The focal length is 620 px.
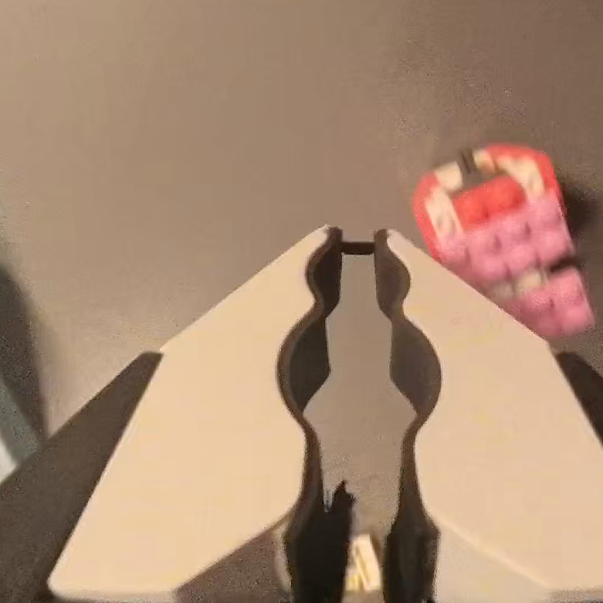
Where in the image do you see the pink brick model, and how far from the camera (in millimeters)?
(509, 256), 153 millimeters

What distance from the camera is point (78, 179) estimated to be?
19.3 centimetres

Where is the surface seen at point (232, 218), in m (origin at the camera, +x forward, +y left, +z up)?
(0.195, 0.020, 0.026)

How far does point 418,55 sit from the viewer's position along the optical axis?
0.172 m

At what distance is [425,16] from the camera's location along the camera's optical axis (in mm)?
168

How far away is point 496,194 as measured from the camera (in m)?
0.147

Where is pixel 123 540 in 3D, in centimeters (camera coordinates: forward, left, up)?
(7.1, 1.9, -2.6)

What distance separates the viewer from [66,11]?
0.175 meters

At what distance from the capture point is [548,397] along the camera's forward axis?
0.085 metres

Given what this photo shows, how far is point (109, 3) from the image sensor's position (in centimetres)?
17.4

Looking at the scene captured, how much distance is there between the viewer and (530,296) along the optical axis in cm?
16.0
